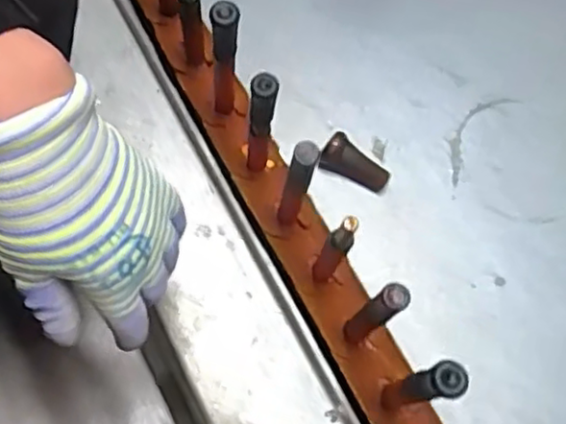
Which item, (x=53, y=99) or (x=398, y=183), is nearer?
(x=53, y=99)

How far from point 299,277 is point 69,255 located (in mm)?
227

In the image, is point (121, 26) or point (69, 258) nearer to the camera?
point (69, 258)

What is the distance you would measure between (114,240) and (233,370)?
20.9 centimetres

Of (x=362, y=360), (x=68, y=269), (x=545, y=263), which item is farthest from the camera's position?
(x=545, y=263)

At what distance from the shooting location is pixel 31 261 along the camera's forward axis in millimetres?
326

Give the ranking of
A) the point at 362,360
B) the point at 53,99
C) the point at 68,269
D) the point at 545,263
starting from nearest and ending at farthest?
the point at 53,99
the point at 68,269
the point at 362,360
the point at 545,263

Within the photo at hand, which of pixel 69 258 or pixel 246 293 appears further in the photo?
pixel 246 293

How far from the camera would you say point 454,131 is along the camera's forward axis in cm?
58.8

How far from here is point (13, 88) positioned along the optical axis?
0.955 ft

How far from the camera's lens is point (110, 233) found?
1.091 ft

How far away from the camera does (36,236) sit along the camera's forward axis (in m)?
0.316

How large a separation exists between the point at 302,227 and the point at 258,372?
0.114m

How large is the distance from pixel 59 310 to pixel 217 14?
20.3 centimetres

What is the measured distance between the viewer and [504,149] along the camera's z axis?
0.586m

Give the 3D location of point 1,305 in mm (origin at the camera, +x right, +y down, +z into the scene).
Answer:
(-307, 102, 709)

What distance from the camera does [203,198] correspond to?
1.801ft

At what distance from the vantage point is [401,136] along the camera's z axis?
579 mm

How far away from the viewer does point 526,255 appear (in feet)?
1.821

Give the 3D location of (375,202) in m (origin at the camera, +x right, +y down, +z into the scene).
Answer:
(0.074, -0.008, 0.559)

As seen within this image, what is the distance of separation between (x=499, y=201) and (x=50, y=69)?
0.397 meters

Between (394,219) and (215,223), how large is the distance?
0.478 ft

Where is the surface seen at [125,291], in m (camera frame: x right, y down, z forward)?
(-0.086, 0.043, 0.360)
